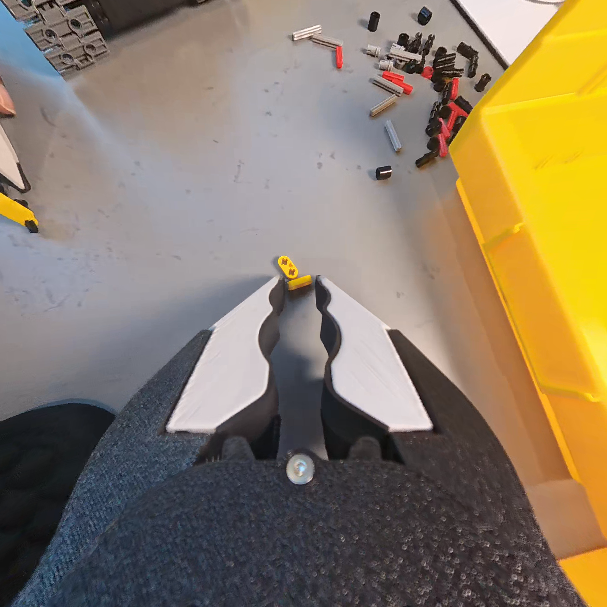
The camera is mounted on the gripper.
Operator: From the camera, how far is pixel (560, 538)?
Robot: 5.2 in or so.
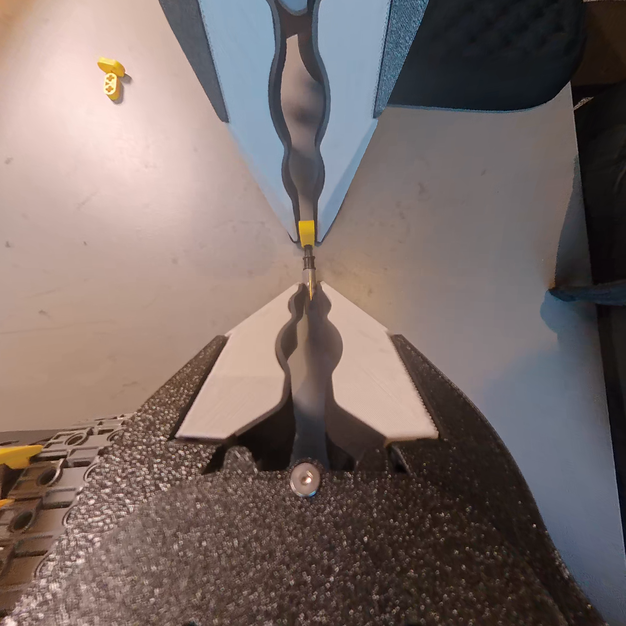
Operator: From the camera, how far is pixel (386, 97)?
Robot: 4.1 in or so.
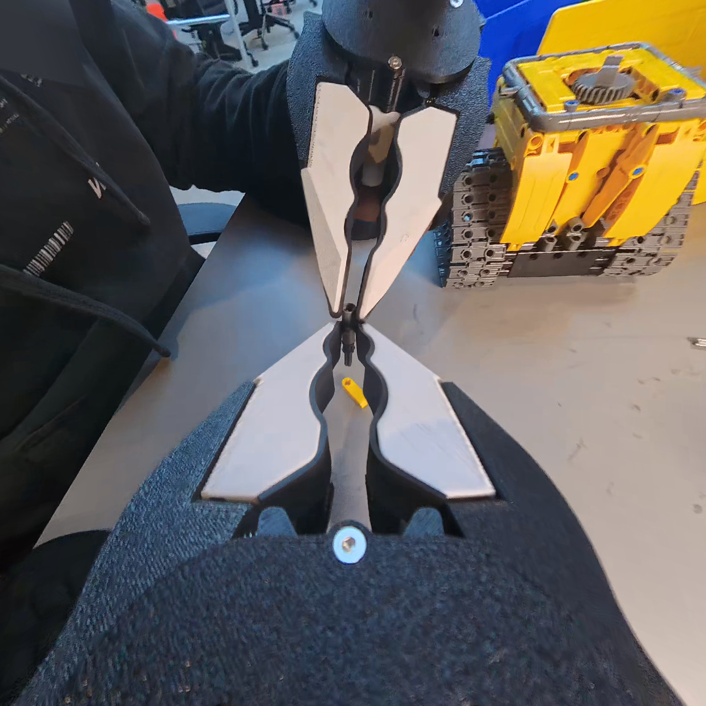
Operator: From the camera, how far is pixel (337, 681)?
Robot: 1.5 in or so.
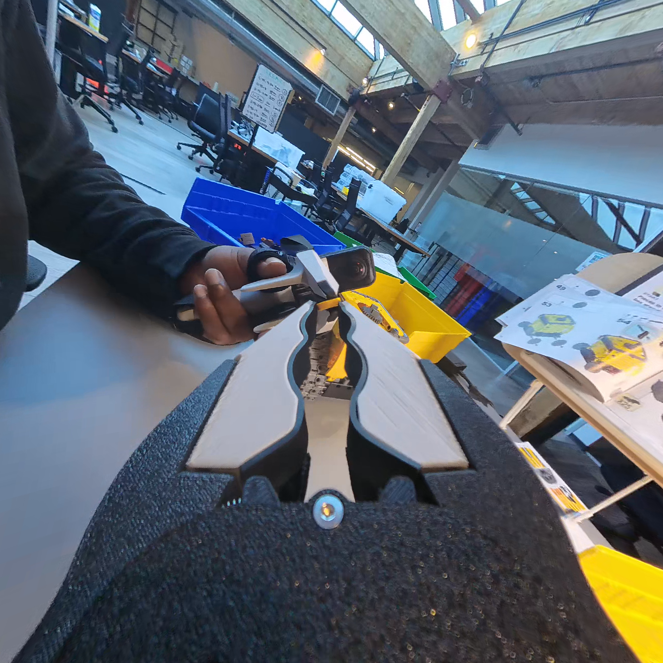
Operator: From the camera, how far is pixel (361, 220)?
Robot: 156.8 in or so.
